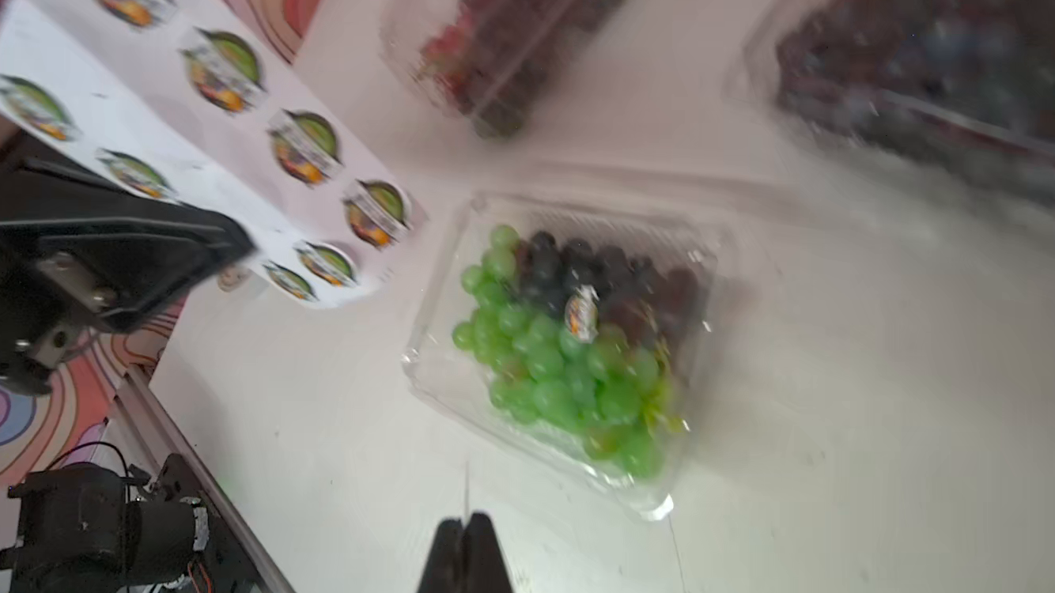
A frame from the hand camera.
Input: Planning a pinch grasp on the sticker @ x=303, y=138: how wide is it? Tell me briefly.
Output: Around 1.9 cm across.
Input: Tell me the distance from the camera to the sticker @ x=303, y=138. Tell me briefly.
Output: Maybe 15.8 cm.
